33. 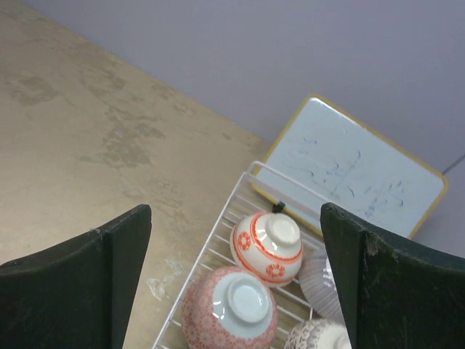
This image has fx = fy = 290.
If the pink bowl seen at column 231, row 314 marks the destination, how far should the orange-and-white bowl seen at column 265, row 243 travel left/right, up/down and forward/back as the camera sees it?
left: 4.3 centimeters / down: 5.2 centimeters / back: 8.9 centimeters

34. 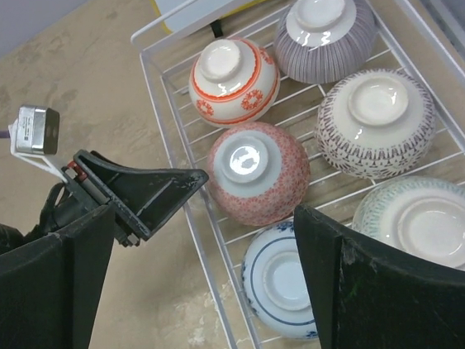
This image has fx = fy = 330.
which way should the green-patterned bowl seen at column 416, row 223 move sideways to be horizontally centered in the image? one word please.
left

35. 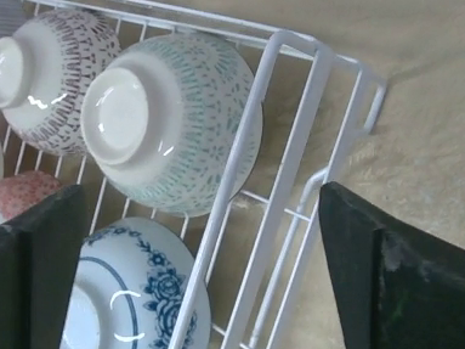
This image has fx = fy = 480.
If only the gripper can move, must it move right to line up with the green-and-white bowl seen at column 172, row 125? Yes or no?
no

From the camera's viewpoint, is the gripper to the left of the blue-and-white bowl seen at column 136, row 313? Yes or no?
no

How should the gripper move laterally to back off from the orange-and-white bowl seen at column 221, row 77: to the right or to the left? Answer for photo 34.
left

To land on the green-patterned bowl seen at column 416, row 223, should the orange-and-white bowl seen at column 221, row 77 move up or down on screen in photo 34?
down

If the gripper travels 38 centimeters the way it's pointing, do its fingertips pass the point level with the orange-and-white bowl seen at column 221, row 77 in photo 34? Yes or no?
yes

